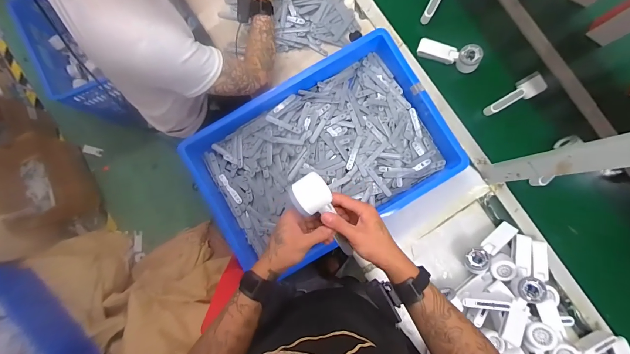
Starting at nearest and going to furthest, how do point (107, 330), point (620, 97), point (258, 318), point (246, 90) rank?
point (258, 318)
point (246, 90)
point (620, 97)
point (107, 330)

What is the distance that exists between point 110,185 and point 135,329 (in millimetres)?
626

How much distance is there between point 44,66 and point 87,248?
28.92 inches

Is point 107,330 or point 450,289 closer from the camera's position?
point 450,289

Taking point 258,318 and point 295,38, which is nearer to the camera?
point 258,318

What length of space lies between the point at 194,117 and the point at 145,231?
80.9 centimetres

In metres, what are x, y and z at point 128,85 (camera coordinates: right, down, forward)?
(-0.446, -0.218, 0.701)

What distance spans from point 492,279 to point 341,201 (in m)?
0.530

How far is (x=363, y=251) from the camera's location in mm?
455

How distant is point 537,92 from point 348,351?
81.8cm

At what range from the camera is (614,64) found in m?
0.836

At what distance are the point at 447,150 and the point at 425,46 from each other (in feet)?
0.995

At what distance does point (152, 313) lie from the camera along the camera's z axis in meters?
1.170

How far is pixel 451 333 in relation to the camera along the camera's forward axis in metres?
0.424

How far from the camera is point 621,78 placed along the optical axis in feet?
2.748

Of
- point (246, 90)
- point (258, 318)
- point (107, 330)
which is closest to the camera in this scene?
point (258, 318)

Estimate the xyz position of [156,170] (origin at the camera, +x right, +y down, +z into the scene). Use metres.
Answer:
(-0.757, -0.031, 1.407)

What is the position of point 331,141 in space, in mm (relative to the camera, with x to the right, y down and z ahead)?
(43, -93, 766)

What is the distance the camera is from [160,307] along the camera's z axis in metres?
1.189

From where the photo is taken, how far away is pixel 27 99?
125.7cm

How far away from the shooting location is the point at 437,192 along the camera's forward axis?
78.7 centimetres

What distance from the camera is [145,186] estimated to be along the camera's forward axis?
4.631 ft

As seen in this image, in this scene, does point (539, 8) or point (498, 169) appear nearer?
point (498, 169)
